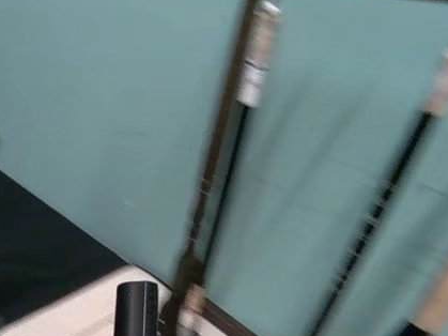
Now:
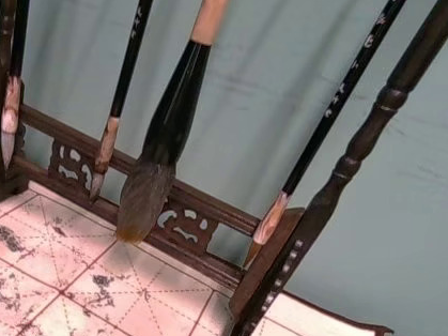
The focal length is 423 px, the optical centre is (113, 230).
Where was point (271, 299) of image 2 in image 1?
out of view
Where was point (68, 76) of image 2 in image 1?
[249, 245]
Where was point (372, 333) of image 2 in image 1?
out of view
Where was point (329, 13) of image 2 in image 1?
out of view
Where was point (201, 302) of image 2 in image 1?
out of view
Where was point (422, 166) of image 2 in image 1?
out of view
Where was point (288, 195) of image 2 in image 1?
out of view
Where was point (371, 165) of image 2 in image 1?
out of view
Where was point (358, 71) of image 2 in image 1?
out of view
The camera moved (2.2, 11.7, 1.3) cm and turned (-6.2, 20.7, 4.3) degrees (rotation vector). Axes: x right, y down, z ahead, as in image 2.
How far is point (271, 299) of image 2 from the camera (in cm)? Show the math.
Same point in image 1: out of view, so can't triangulate
Estimated depth ≈ 27.3 cm
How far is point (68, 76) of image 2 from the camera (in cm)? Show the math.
Same point in image 1: (249, 245)
Lens distortion: small
Without the rotation = (249, 245) rotated by (6.2, -20.7, -4.3) degrees = (91, 195)
Shift in y = 195 - 76 = 119 px
Pixels from centre = 195 - 230 = -35 px
Depth = (focal length × move down - pixels from centre × move ahead) / shift = (423 × 11.7 - (-35) × 1.3) / 119 = (4949.1 - (-45.5)) / 119 = 4994.6 / 119 = 42.0 cm
